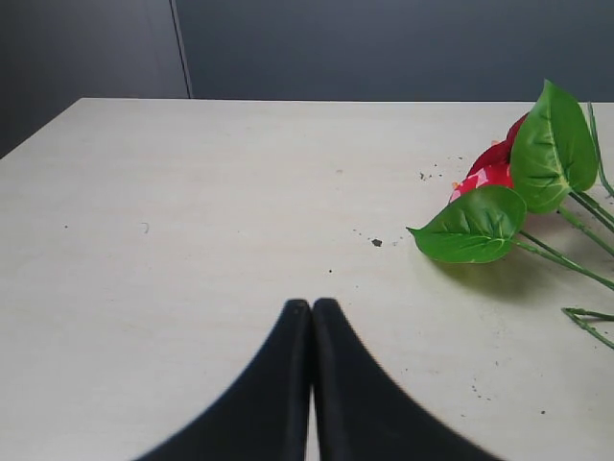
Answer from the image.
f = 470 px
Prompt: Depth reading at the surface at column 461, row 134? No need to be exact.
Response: 569 millimetres.

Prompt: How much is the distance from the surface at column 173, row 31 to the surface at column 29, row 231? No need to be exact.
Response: 535 millimetres.

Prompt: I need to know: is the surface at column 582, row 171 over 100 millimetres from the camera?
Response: Yes.

